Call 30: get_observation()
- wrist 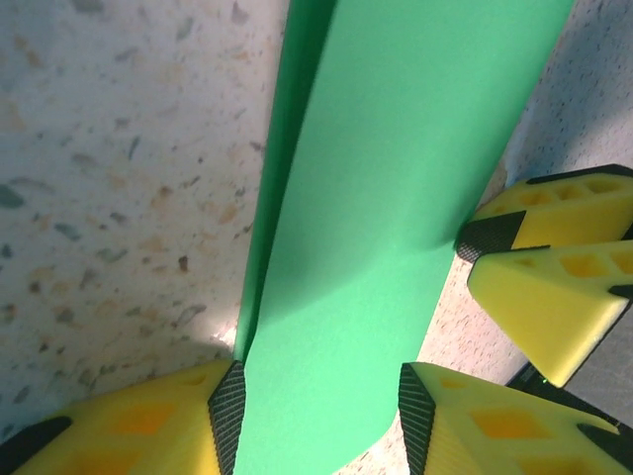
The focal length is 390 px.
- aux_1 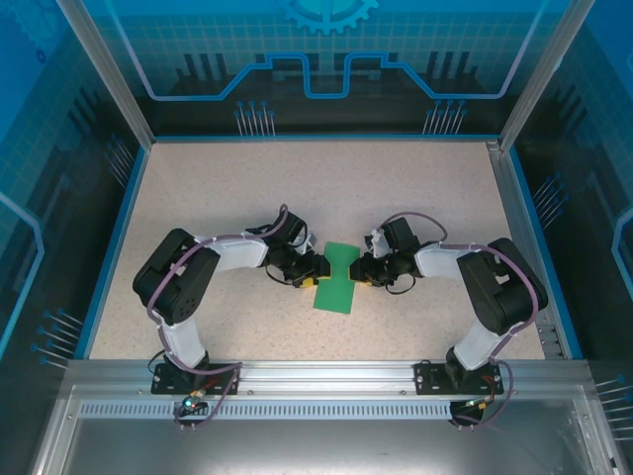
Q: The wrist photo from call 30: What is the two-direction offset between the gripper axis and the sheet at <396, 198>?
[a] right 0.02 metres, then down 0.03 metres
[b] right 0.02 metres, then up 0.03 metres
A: [b]
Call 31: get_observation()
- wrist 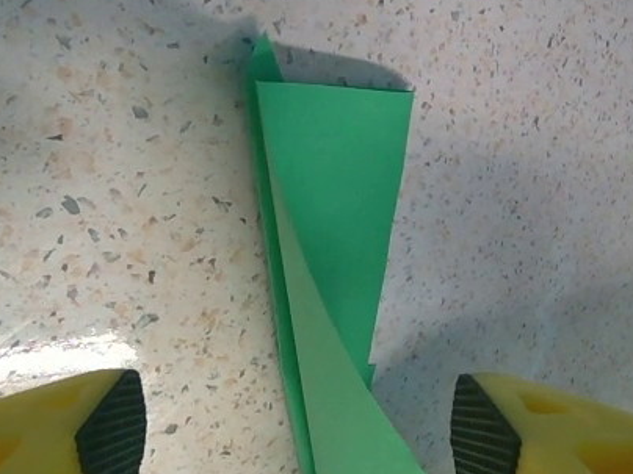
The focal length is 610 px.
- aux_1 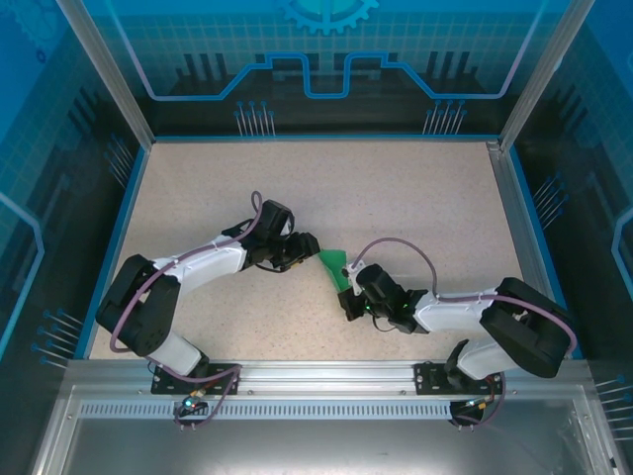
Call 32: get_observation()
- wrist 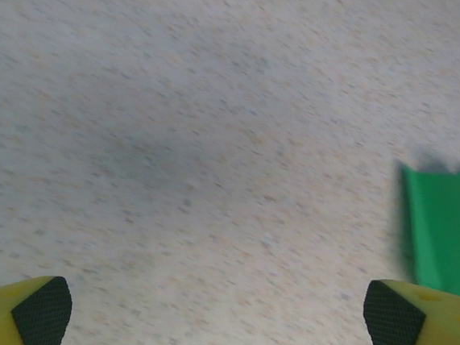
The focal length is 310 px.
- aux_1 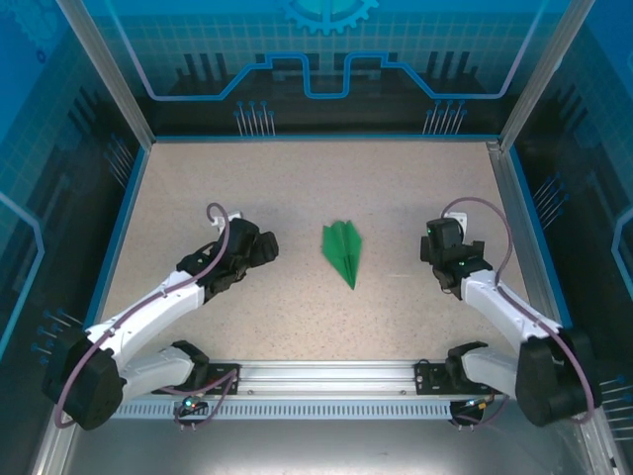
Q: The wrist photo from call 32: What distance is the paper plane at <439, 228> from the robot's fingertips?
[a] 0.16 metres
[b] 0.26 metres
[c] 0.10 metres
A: [b]
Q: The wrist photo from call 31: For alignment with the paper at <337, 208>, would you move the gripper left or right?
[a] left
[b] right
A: [b]
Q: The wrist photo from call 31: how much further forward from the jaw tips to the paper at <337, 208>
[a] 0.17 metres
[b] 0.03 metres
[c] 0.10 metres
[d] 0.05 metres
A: [c]
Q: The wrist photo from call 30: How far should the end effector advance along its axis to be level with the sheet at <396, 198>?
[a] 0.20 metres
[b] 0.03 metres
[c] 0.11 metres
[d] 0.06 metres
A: [b]
